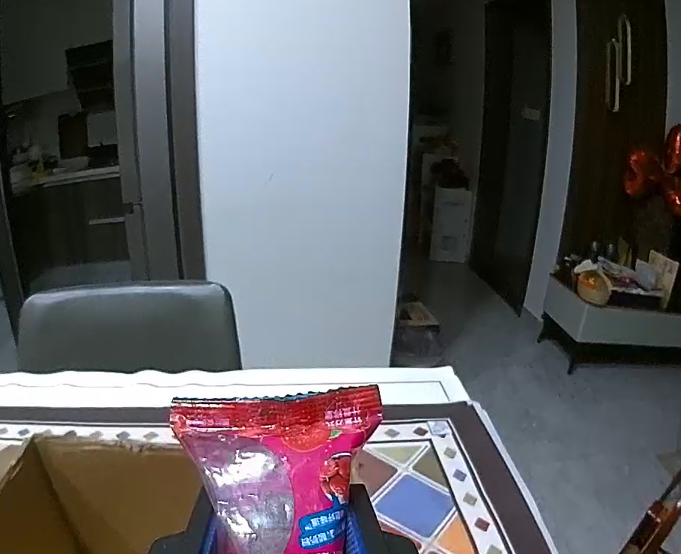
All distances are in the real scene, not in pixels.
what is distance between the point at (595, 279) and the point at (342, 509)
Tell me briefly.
roughly 2.28 metres
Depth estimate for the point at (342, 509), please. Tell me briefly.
Around 0.10 metres.
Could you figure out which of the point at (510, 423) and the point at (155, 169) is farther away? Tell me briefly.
The point at (510, 423) is further.
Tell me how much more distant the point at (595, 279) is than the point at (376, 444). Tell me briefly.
1.50 metres more distance.
